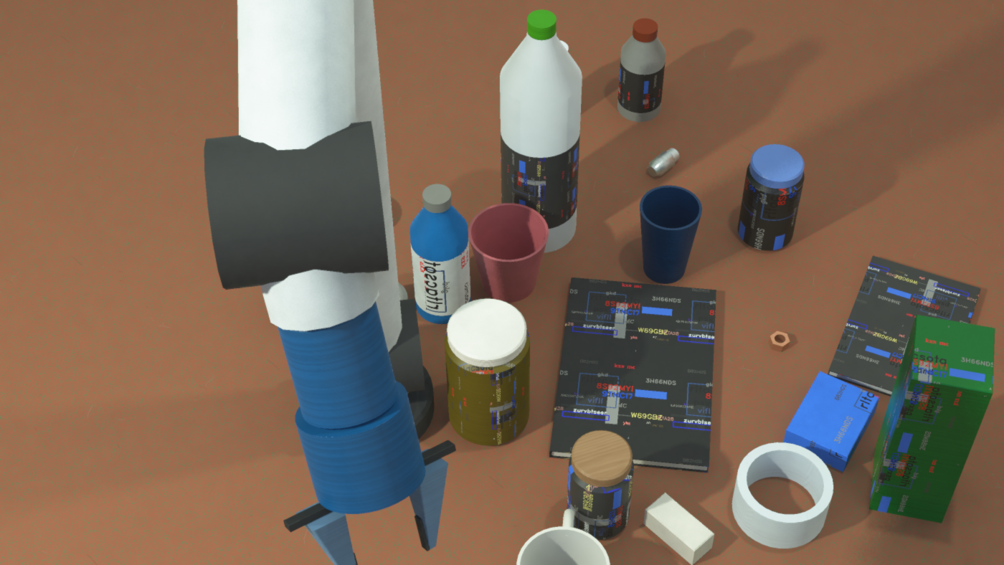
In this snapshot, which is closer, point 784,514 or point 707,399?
point 784,514

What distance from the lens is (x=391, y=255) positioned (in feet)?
4.558

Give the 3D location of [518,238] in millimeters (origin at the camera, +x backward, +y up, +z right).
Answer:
(-1721, 50, 18)

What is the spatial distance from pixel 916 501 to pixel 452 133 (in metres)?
0.739

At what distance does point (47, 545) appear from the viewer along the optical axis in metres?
1.505

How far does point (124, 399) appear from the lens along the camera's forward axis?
63.91 inches

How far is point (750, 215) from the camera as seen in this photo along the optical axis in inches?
67.76

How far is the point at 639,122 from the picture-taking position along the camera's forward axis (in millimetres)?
1902

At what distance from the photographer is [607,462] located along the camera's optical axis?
143.2 centimetres

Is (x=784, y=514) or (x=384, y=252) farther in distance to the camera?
(x=784, y=514)

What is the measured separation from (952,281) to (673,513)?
1.532 ft

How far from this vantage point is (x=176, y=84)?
195.7 centimetres

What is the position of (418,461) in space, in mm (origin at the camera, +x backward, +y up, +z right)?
(-1020, -121, -57)

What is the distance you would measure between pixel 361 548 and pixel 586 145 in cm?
62.6

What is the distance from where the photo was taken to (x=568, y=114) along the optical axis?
5.272 feet

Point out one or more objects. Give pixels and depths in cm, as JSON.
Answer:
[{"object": "jar", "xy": [600, 483], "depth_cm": 142.5}, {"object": "book", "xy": [893, 320], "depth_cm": 167.4}]

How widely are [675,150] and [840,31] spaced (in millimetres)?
345

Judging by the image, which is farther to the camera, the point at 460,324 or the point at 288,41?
the point at 460,324
